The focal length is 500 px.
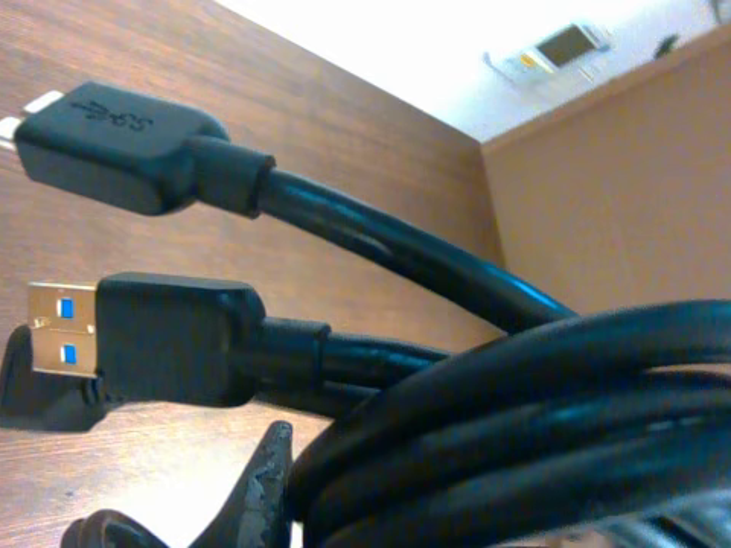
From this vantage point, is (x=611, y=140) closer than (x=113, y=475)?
No

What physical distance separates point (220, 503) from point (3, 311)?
0.217 m

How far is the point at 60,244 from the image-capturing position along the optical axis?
1.134ft

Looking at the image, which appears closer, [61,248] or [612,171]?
[61,248]

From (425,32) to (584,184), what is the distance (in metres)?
0.381

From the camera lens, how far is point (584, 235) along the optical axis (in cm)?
82.7

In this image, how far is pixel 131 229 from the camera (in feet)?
1.285

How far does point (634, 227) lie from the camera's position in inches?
30.85

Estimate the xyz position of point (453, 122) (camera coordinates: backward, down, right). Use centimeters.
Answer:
(-86.4, -26.0, 14.9)

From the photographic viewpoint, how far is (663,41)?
2.426 ft

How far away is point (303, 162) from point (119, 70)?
21.4cm

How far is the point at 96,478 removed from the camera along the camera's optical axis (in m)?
0.325

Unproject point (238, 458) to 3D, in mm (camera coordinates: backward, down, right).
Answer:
(-410, 157, -108)

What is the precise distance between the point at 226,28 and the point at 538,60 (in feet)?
1.427

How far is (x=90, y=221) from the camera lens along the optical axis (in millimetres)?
367

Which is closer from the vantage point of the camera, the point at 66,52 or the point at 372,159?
the point at 66,52

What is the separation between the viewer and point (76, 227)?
35.8 cm
